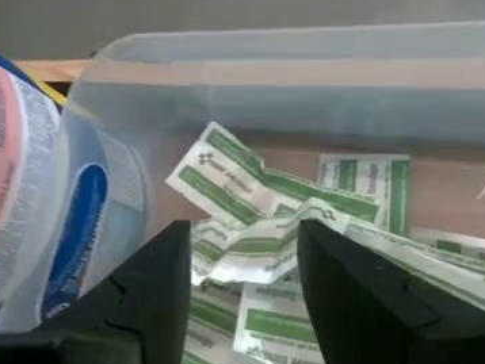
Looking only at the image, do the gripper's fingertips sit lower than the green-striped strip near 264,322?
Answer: No.
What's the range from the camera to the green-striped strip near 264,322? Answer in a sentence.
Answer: The z-distance from the camera to the green-striped strip near 264,322 is 140 millimetres.
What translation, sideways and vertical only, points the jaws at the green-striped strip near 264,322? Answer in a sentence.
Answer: The alignment correction needed for the green-striped strip near 264,322 in the tool frame is 7 millimetres right and 42 millimetres down.
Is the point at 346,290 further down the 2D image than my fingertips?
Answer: Yes.
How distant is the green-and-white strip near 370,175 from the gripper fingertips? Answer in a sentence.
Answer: The green-and-white strip near 370,175 sits 78 millimetres from the gripper's fingertips.
